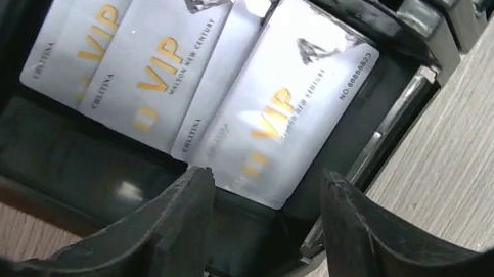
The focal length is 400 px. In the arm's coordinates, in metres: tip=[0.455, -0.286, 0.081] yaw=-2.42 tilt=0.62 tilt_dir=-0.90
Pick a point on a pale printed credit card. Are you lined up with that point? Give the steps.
Pale printed credit card: pixel (308, 66)
Where the gripper would land if lowered straight down: (262, 140)
Error right in the picture ≈ 0.021 m
Error up in the picture ≈ 0.036 m
Picture right, in the arm's axes = (cos(yaw), sin(yaw)) = (cos(-2.42), sin(-2.42)) = (-0.751, -0.661)
Picture up, in the arm's axes = (-sin(yaw), cos(yaw)) = (0.661, -0.751)
Move = error right * picture right + error up * picture up = 0.021 * (-0.751, -0.661) + 0.036 * (0.661, -0.751) = (0.008, -0.041) m
New position = tip + move = (0.455, -0.286) + (0.008, -0.041) = (0.463, -0.327) m
Length of the move = sqrt(0.008^2 + (-0.041)^2) = 0.042 m
Lined up (within 0.02 m)? 0.042 >= 0.02, so no
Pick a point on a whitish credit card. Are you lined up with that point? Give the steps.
Whitish credit card: pixel (142, 88)
Where the gripper would land if lowered straight down: (262, 140)
Error right in the picture ≈ -0.053 m
Error up in the picture ≈ 0.026 m
Picture right, in the arm's axes = (cos(yaw), sin(yaw)) = (cos(-2.42), sin(-2.42)) = (-0.751, -0.661)
Picture up, in the arm's axes = (-sin(yaw), cos(yaw)) = (0.661, -0.751)
Move = error right * picture right + error up * picture up = -0.053 * (-0.751, -0.661) + 0.026 * (0.661, -0.751) = (0.057, 0.016) m
New position = tip + move = (0.455, -0.286) + (0.057, 0.016) = (0.512, -0.270) m
Length of the move = sqrt(0.057^2 + 0.016^2) = 0.059 m
Lined up (within 0.02 m)? 0.059 >= 0.02, so no
